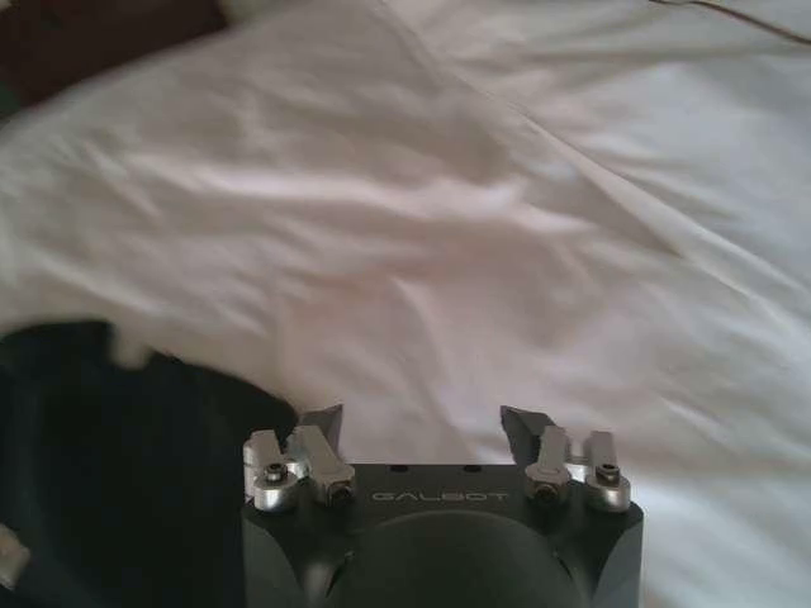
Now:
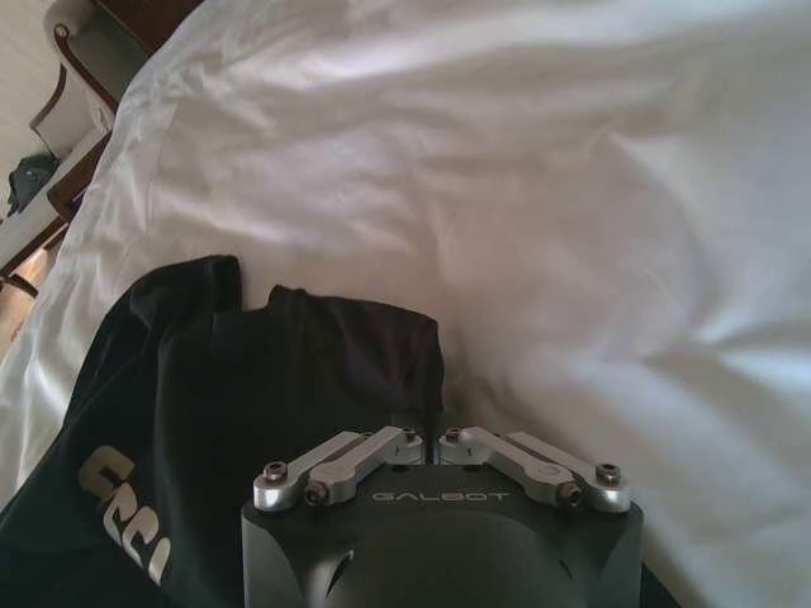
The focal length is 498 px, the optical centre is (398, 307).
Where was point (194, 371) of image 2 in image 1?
[67, 408]
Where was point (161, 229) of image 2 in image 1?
[30, 285]
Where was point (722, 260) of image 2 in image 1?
[437, 355]
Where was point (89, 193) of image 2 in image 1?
out of view
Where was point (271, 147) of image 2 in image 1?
[158, 234]
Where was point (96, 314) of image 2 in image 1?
out of view
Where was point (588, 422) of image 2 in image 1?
[353, 445]
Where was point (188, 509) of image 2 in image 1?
[48, 515]
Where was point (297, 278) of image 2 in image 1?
[167, 343]
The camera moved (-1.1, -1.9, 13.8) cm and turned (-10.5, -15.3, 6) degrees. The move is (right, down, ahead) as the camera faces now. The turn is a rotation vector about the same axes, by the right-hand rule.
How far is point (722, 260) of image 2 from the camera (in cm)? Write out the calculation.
Same point in image 1: (437, 355)
Lens distortion: small
With the camera's turn undone = (437, 355) rotated by (10.5, 15.3, -6) degrees = (577, 251)
Shift in x = 577 - 722 = -145 px
Pixels from centre = 577 - 398 = 179 px
Depth = (focal length * move right - pixels from centre * move ahead) / shift = (498 * (-1.1) - 179 * 13.8) / (-145) = (-547.8 - 2470.2) / (-145) = -3018 / (-145) = 20.8 cm
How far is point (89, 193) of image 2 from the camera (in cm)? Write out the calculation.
Same point in image 1: out of view, so can't triangulate
Depth by eye ≈ 103.6 cm
